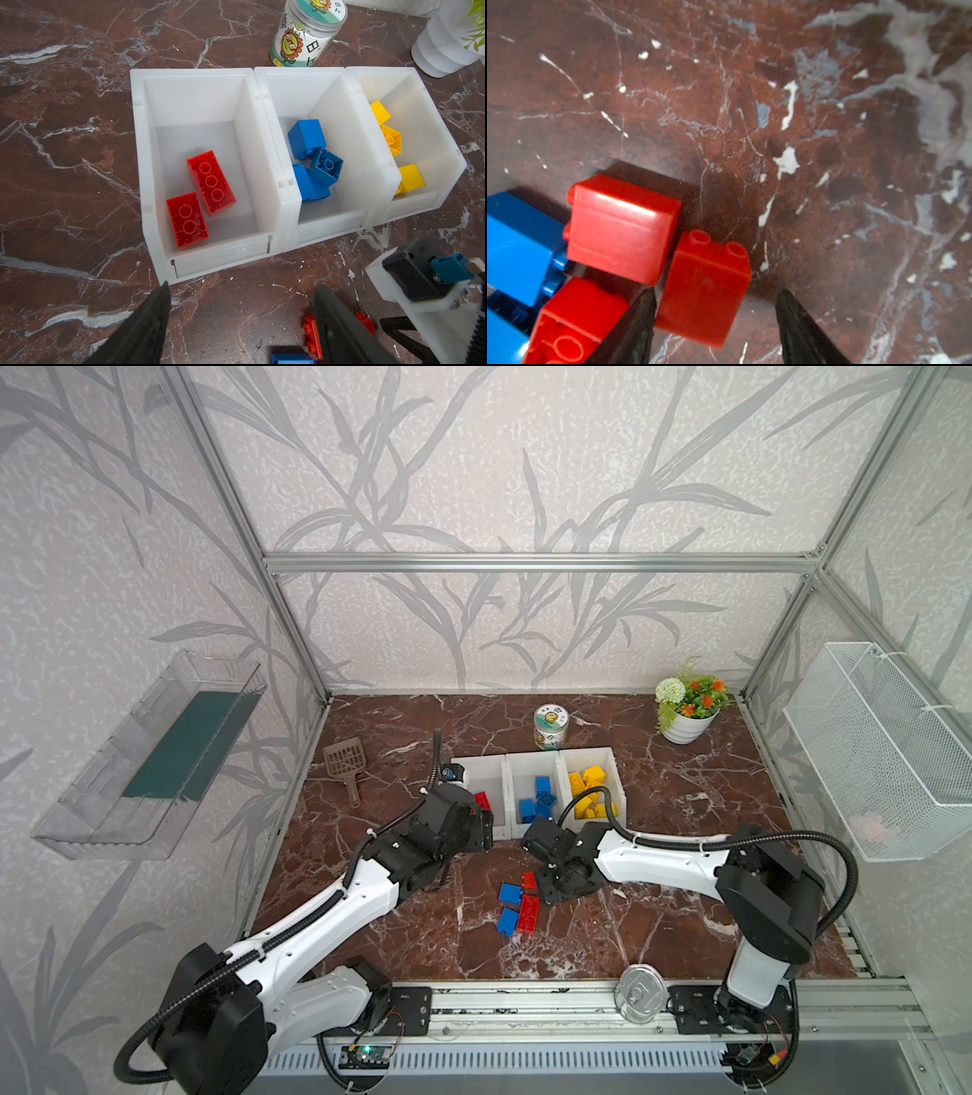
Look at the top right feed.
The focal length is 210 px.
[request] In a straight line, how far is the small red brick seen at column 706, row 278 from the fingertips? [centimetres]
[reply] 1.9
